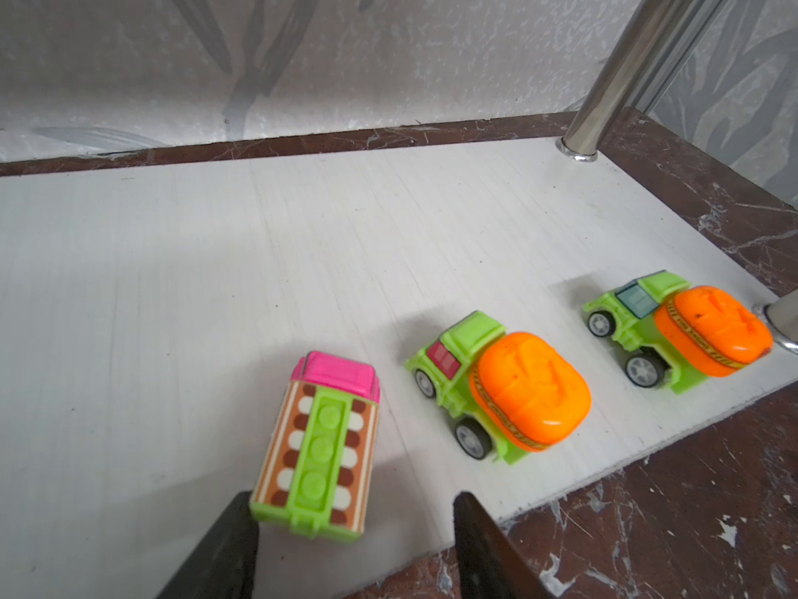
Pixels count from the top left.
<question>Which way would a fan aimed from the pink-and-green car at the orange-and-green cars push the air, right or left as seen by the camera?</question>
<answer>Right</answer>
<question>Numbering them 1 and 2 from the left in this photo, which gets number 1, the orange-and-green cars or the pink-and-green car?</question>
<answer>The pink-and-green car</answer>
